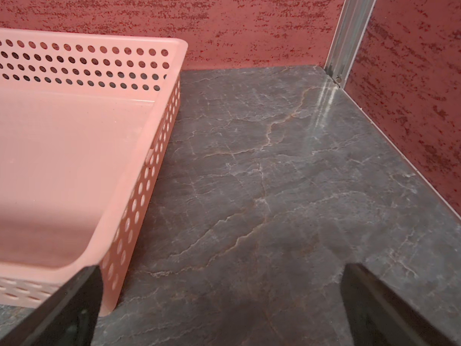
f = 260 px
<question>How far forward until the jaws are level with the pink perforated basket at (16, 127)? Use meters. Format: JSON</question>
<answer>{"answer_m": 0.216}</answer>
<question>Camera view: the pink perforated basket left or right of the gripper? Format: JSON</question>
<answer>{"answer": "left"}</answer>
